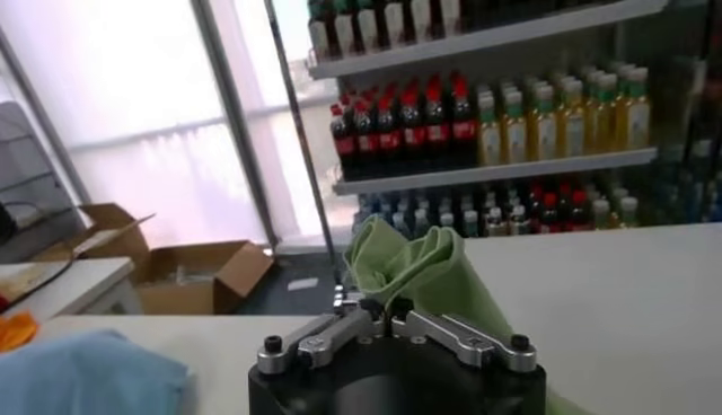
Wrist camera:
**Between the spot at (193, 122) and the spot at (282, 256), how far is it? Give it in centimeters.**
approx. 87.2 cm

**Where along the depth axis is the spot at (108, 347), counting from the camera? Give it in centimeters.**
approx. 38.9 cm

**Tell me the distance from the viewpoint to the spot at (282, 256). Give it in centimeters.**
approx. 215.8 cm

